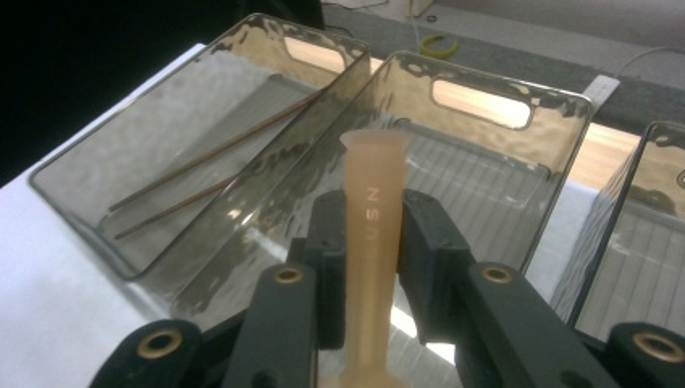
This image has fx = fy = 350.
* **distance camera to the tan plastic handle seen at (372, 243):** 8.4 cm
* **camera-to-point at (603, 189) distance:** 26.3 cm
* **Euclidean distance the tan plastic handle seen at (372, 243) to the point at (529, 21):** 183.7 cm
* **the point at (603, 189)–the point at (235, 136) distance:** 33.4 cm
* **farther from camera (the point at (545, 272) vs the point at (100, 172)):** The point at (100, 172)
